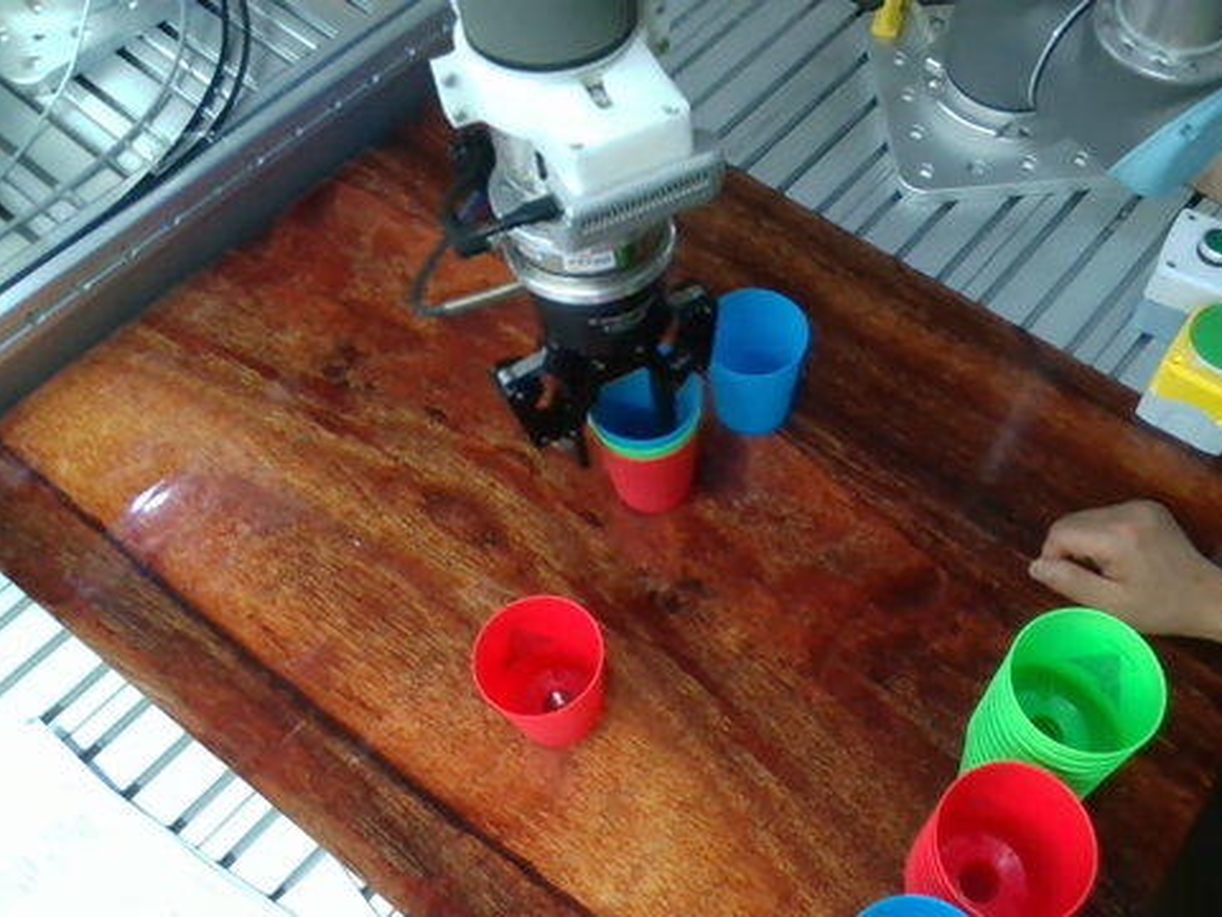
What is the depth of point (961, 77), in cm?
99.3
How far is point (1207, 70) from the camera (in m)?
0.823
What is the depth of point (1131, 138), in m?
0.870
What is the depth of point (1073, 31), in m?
0.889
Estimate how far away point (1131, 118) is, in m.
0.863
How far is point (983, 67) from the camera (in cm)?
96.4
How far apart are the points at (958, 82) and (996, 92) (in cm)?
3.8
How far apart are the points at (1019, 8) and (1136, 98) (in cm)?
12.7
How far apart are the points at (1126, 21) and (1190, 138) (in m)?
0.096
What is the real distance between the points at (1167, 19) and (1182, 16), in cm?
1.0
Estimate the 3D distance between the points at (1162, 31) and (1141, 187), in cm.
12.3
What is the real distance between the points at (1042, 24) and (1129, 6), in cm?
9.9
